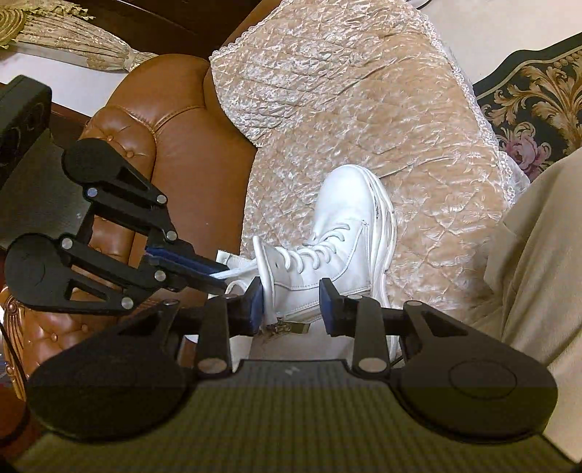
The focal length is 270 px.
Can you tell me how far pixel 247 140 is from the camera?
0.75 meters

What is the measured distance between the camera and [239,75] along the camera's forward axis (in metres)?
0.64

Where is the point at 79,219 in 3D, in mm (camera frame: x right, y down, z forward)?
(-131, -8, 127)

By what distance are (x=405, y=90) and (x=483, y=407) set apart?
45.3 centimetres

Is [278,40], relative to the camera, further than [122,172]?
Yes

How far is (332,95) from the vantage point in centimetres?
52.1

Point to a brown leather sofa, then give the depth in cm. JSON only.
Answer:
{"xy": [174, 145], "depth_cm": 69.3}

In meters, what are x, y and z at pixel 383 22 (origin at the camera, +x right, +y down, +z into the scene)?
(0.180, -0.425, 0.403)

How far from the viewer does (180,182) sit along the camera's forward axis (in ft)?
2.17

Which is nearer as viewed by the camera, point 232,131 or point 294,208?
point 294,208

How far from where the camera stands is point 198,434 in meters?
0.04

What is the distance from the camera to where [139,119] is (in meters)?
0.70

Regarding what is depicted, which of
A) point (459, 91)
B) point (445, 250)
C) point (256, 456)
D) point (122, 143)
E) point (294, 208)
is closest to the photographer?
point (256, 456)

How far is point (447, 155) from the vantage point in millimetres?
301

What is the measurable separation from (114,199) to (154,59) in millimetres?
991

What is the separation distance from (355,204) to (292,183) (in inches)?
9.74

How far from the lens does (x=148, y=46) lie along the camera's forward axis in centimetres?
137.5

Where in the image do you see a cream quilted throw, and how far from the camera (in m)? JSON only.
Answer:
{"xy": [363, 108], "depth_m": 0.434}

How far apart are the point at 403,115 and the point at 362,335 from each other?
1.274ft
